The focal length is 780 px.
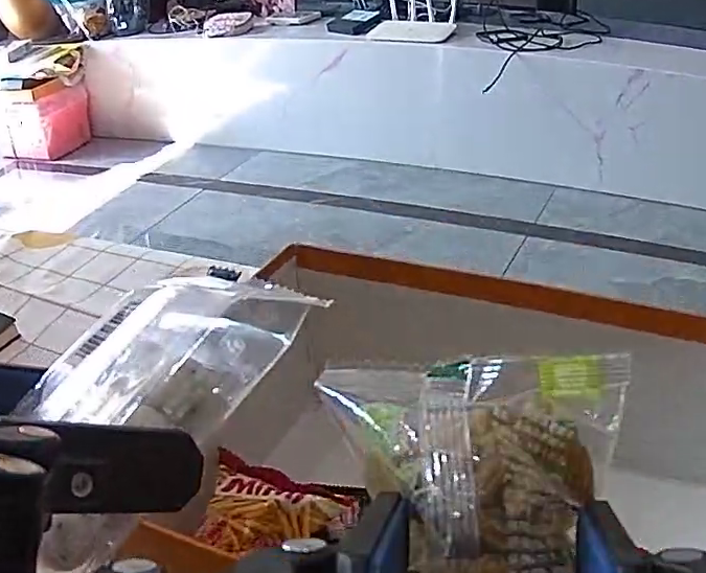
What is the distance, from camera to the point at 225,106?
1988 mm

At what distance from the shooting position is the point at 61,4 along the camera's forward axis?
6.795 ft

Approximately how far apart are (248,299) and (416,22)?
5.613 ft

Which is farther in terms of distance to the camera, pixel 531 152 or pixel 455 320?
pixel 531 152

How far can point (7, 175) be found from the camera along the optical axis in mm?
2097

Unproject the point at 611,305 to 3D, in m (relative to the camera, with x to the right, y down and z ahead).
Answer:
(0.127, 0.009, 0.372)

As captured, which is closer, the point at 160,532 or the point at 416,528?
the point at 416,528

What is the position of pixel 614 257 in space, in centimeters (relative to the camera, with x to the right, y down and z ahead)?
(48.9, -5.7, 142.3)

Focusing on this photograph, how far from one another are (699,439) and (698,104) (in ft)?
4.184

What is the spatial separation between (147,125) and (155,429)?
211.3 cm

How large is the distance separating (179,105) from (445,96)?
0.759 metres

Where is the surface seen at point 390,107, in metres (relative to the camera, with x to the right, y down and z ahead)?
(0.079, -0.413, 1.783)

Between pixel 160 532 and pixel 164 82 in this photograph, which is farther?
pixel 164 82

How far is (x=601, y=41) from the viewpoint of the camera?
164.9 centimetres

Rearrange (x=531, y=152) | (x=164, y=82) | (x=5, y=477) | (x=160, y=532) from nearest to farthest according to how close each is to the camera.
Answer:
(x=5, y=477) < (x=160, y=532) < (x=531, y=152) < (x=164, y=82)

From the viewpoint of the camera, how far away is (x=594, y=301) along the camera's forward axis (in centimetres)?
37.6

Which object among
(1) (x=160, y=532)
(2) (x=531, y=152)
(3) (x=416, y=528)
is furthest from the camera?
(2) (x=531, y=152)

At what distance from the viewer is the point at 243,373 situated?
18.9cm

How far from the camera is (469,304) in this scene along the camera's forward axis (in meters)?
0.411

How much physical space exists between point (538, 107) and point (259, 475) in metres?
1.400

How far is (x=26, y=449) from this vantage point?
12.4cm

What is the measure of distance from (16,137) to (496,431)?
2.296 metres

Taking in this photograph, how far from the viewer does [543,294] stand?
0.389 meters
